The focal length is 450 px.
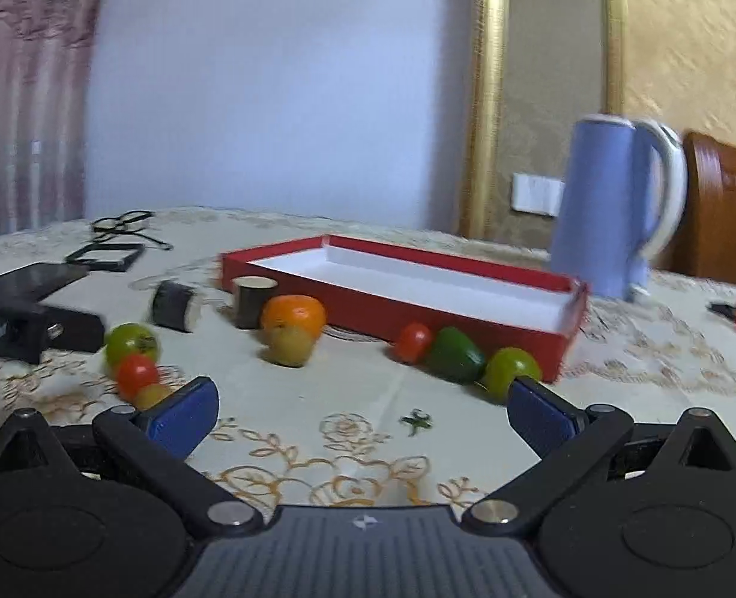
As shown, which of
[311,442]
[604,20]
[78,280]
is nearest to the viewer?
[311,442]

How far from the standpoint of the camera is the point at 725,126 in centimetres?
93.2

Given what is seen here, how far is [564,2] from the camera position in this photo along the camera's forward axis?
891 millimetres

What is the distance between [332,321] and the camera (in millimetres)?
355

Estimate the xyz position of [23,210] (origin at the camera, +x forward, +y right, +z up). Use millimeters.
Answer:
(1068, -1067, 257)

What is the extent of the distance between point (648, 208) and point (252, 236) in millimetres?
576

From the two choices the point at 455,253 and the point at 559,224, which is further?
the point at 455,253

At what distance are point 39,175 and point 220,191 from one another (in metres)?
0.628

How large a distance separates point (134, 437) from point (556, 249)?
58.3cm

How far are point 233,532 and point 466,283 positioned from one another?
449mm

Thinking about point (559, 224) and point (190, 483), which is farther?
point (559, 224)

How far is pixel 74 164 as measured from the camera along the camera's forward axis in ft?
4.012

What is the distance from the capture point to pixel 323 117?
3.734 feet

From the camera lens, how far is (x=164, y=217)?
2.701ft

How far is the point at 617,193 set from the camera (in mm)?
484

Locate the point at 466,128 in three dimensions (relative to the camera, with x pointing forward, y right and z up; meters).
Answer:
(1.024, 0.241, 0.413)

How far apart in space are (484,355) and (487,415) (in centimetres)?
6.0

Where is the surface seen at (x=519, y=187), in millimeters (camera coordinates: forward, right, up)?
(1028, 370, 270)

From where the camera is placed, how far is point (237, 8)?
1075 mm

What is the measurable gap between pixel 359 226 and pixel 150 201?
78.3 centimetres

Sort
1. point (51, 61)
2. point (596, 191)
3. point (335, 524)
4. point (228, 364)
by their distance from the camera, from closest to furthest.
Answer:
point (335, 524) < point (228, 364) < point (596, 191) < point (51, 61)

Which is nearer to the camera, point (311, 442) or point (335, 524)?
point (335, 524)

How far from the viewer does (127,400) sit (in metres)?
0.216
